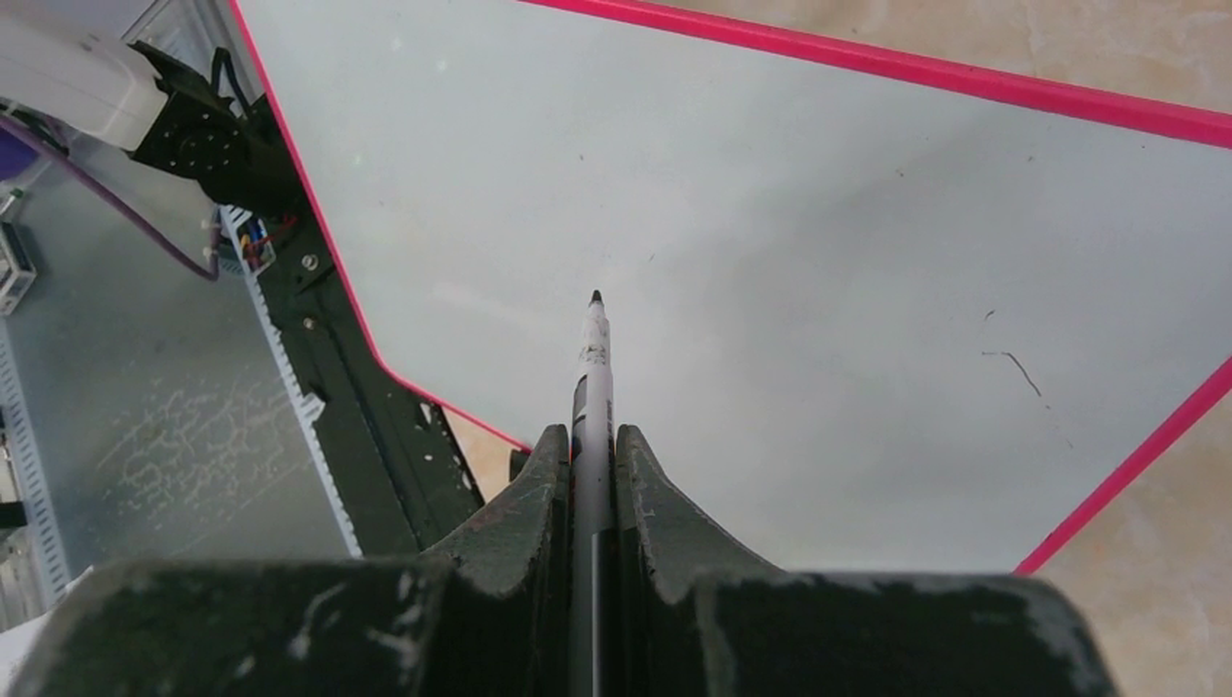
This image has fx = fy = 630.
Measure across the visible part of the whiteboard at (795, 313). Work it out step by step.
Actual span: about 41.2 cm
Endpoints: (321, 212), (1186, 396)
Span in pixels = sqrt((1186 - 321)^2 + (396 - 212)^2) = 884 px
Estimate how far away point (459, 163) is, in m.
0.292
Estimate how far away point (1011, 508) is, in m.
0.236
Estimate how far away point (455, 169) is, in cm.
29.5
